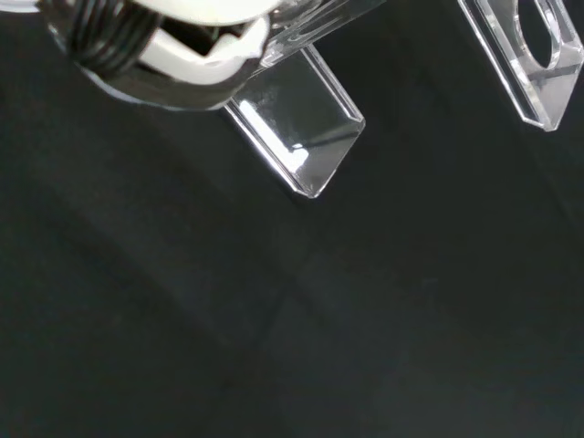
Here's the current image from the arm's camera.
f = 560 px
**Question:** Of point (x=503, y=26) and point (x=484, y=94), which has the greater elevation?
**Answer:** point (x=503, y=26)

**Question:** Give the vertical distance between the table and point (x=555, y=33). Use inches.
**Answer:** 6.8 inches

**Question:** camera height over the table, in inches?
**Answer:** 12.2 inches

